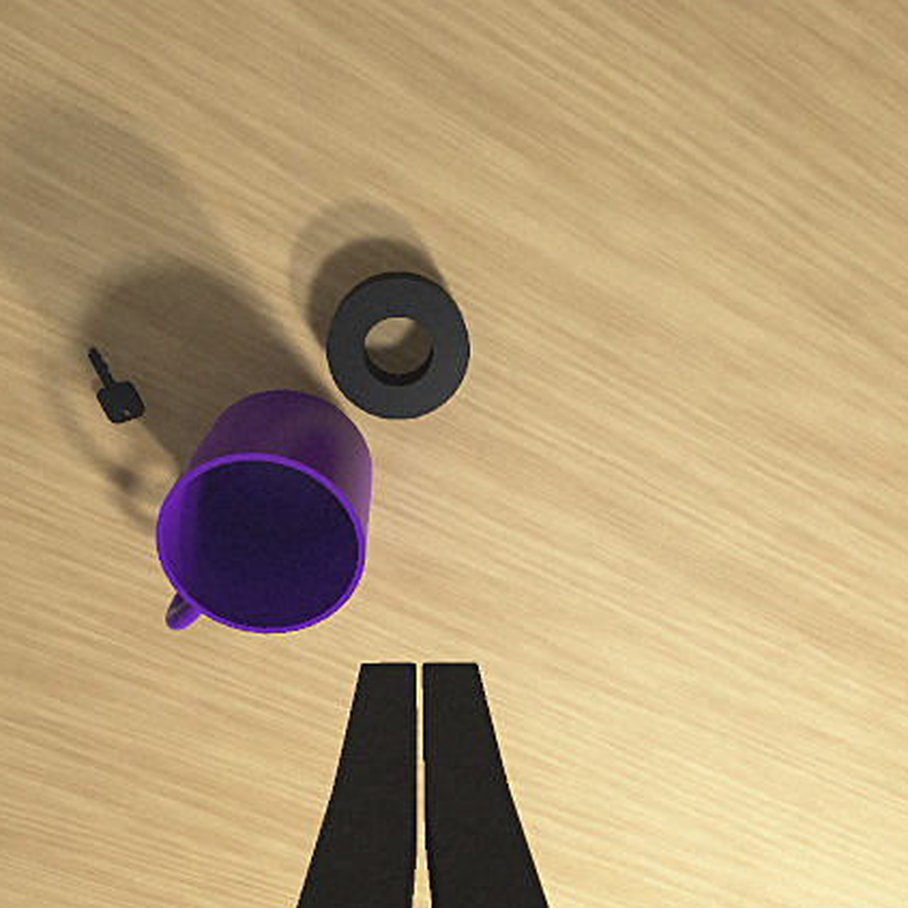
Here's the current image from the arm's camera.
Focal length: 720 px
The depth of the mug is 38 cm.
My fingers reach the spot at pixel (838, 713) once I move 26 cm right, 23 cm down and 26 cm forward.
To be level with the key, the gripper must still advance 24 cm.
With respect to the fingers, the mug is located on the left.
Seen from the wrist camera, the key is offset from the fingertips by 15 cm left.
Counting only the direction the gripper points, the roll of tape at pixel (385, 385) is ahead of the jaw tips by 23 cm.
